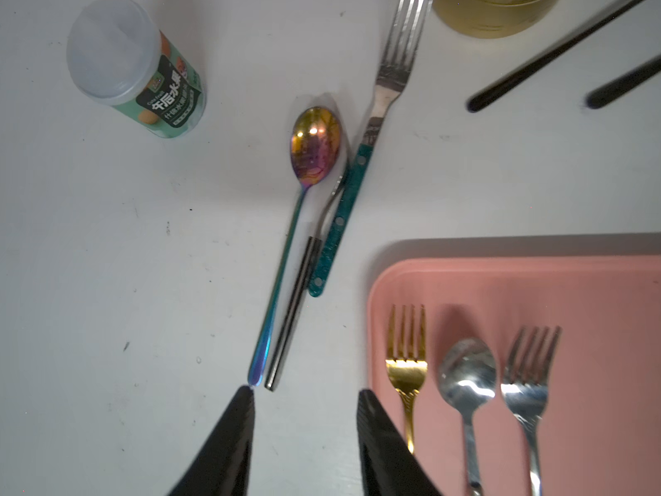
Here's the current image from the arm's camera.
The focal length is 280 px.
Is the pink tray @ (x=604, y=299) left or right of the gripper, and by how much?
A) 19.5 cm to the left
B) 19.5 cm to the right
B
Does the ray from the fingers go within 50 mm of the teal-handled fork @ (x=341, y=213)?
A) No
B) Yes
B
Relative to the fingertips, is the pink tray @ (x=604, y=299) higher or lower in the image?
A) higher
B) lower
A
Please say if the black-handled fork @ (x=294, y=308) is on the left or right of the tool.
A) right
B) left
B
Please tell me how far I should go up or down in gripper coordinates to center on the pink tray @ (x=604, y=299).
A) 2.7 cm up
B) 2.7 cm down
B
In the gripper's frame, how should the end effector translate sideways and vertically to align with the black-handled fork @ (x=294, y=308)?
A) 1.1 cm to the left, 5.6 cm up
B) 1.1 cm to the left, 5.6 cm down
B
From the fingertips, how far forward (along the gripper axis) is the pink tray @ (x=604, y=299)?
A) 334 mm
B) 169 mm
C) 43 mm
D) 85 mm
D
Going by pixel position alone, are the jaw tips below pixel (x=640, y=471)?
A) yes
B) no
B
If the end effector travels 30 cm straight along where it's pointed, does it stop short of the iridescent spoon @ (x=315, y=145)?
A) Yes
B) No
B
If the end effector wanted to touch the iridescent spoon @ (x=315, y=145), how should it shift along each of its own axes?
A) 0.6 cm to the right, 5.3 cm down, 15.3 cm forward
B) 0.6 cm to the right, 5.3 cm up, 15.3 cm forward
B
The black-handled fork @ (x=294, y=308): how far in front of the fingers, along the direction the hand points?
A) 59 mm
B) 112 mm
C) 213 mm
B
